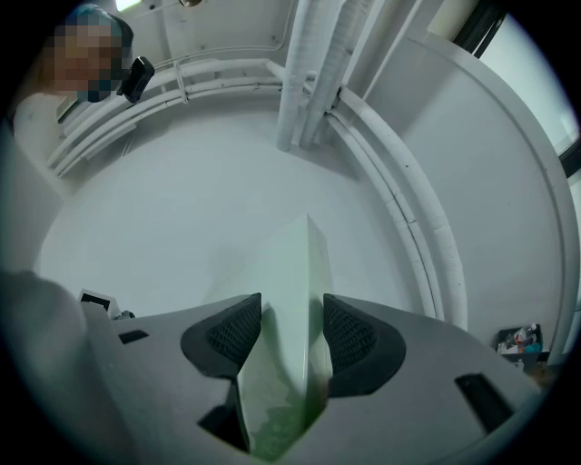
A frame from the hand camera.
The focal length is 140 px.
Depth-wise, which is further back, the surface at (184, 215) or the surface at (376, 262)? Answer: The surface at (376, 262)
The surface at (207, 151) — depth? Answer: 33.8 inches
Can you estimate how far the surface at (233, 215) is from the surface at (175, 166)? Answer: 25.4 inches
